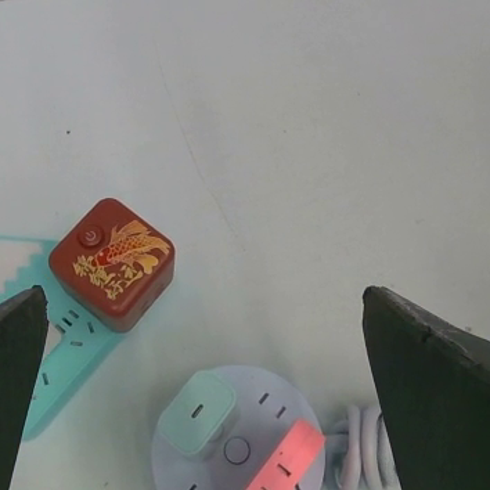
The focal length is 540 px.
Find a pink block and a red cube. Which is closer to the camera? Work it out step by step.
Pink block: pixel (283, 471), depth ≈ 25.1 cm
Red cube: pixel (114, 260), depth ≈ 30.5 cm
Depths: 25.1 < 30.5
Answer: pink block
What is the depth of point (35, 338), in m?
0.14
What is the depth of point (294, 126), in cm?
45.5
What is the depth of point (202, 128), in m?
0.46
